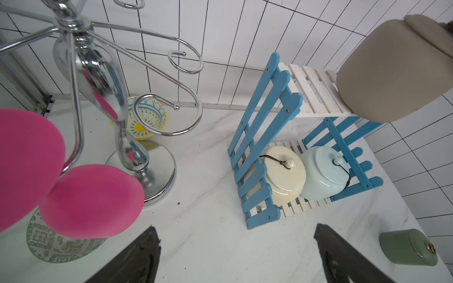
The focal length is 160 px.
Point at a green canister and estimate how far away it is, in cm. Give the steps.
Pixel: (406, 247)
Edge pixels: (407, 264), (409, 229)
Apparent size = sqrt((409 - 407)^2 + (264 - 229)^2) = 35 px
Physical size ≈ 8.9 cm
Distance = focal length * physical size / apparent size = 160 * 8.9 / 35 = 40.7 cm
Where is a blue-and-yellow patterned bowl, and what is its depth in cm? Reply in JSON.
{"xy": [151, 110], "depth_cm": 42.5}
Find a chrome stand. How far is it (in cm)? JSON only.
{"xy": [87, 62], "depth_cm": 14.4}
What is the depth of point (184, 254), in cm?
32.0
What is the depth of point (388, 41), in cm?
19.0
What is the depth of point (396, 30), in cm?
18.5
